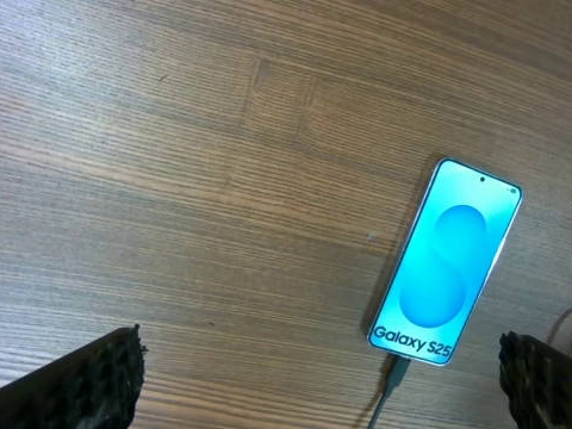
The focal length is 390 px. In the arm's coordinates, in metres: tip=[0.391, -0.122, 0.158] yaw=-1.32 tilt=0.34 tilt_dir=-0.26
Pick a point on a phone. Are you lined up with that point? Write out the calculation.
Phone: at (470, 201)
Where the gripper would land: (285, 224)
Gap right in the picture: about 0.130 m
Gap up in the picture: about 0.014 m
Picture right, in the arm's axes = (cos(yaw), sin(yaw)) = (cos(-1.32), sin(-1.32)) = (0.248, -0.969)
Picture up, in the arm's axes = (-sin(yaw), cos(yaw)) = (0.969, 0.248)
Move = gap right * picture right + gap up * picture up = 0.130 * (0.248, -0.969) + 0.014 * (0.969, 0.248) = (0.046, -0.122) m
New position = tip + move = (0.391, -0.122) + (0.046, -0.122) = (0.437, -0.244) m
Length of the move = sqrt(0.046^2 + (-0.122)^2) = 0.130 m
Lined up (within 0.02 m)? 0.130 >= 0.02, so no
